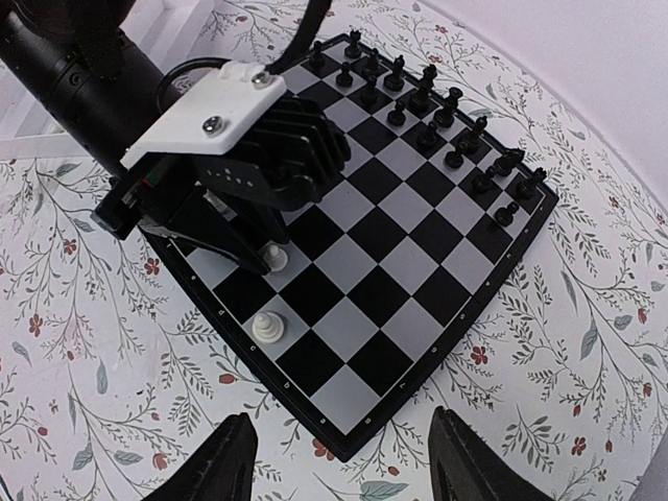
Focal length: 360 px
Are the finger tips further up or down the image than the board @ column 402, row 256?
In the image, the finger tips appear further down.
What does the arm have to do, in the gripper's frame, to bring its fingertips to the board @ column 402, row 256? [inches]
The fingertips will meet the board @ column 402, row 256 after a gripper-frame move of 1.8 inches right, 0.9 inches down and 6.2 inches forward.
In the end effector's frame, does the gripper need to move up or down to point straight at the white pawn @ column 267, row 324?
To aim directly at the white pawn @ column 267, row 324, the end effector must shift, in its own frame, down.
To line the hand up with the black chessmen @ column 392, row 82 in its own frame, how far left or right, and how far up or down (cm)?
It's 5.3 centimeters right and 9.6 centimeters up in the gripper's frame.
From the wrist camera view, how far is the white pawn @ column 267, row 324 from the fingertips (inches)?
About 5.1 inches.
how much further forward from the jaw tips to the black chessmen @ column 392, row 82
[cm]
The black chessmen @ column 392, row 82: 27.4 centimeters.
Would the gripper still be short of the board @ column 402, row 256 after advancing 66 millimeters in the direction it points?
yes
